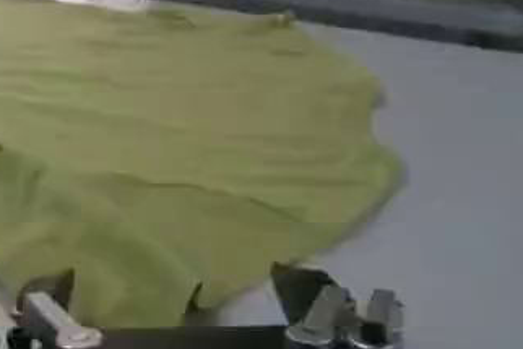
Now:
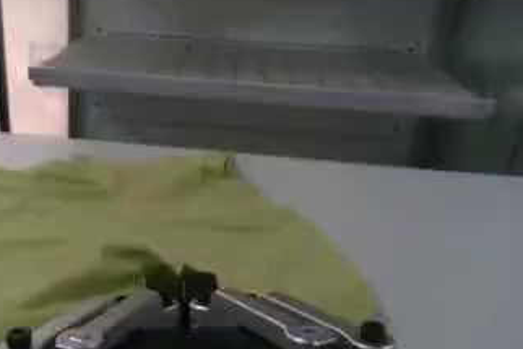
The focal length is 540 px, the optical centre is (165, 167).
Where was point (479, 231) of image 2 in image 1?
[473, 74]
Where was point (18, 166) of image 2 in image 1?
[131, 11]
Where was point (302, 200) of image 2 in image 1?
[343, 47]
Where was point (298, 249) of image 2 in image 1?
[334, 65]
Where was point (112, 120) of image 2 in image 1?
hidden
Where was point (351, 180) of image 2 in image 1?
[384, 41]
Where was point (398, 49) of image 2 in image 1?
out of view
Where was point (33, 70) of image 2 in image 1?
out of view
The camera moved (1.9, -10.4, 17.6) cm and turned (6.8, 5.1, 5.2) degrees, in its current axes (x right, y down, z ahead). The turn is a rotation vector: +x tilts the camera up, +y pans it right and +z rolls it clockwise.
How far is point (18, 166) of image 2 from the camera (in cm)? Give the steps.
Match in image 1: (131, 11)
Lens distortion: small
Without the rotation = (131, 11) rotated by (-6.8, -5.1, -5.2) degrees = (73, 83)
Parallax in y = 83 − 166 = -83 px
Pixels from centre = 83 − 167 = -84 px
Depth = (focal length × move down − pixels from centre × move ahead) ÷ parallax = (540 × (-10.4) − (-84) × 17.6) ÷ (-83) = (-5616 − (-1478.4)) ÷ (-83) = -4137.6 ÷ (-83) = 49.9 cm
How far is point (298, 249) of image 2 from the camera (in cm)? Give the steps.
Match in image 1: (334, 65)
Lens distortion: small
Without the rotation = (334, 65) rotated by (-6.8, -5.1, -5.2) degrees = (274, 120)
Parallax in y = 120 − 249 = -129 px
Pixels from centre = 120 − 167 = -47 px
Depth = (focal length × move down − pixels from centre × move ahead) ÷ parallax = (540 × (-10.4) − (-47) × 17.6) ÷ (-129) = (-5616 − (-827.2)) ÷ (-129) = -4788.8 ÷ (-129) = 37.1 cm
